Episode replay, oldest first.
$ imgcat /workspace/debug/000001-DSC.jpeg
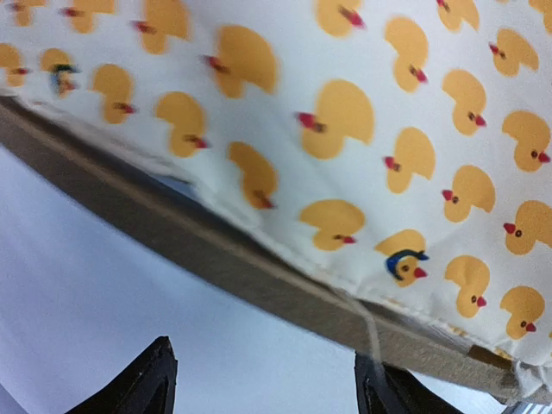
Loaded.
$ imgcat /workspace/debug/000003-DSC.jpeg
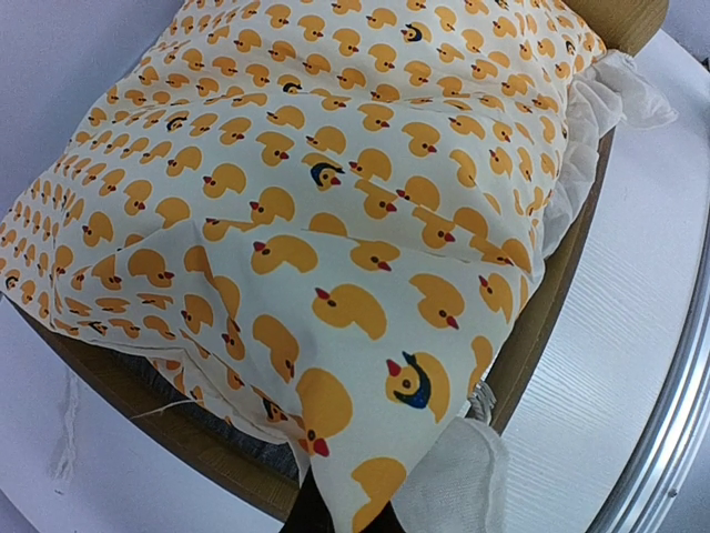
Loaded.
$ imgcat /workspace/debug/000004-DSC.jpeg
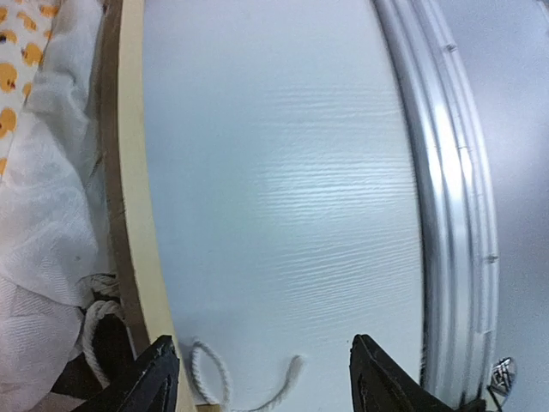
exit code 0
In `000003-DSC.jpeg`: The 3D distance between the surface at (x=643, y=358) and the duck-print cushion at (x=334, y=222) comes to 38.0cm.
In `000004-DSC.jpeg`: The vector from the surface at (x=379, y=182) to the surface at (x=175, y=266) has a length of 18.9cm.
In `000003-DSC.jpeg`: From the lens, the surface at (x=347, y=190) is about 15.0cm away.
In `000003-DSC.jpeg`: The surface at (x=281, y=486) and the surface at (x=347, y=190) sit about 19.3cm from each other.
